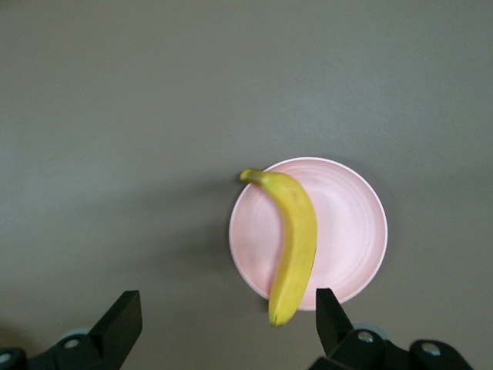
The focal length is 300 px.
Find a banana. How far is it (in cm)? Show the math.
Pixel: (290, 196)
Edge pixels: (272, 172), (300, 303)
Apparent size = √((300 − 272)² + (303 − 172)²) = 134 px
Real size ≈ 16.3 cm
Depth = focal length × real size / apparent size = 300 × 16.3 / 134 = 36.5 cm
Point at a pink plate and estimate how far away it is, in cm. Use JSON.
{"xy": [351, 221], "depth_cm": 38.6}
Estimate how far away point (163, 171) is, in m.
0.41
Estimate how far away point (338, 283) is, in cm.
39.4
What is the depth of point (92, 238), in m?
0.43
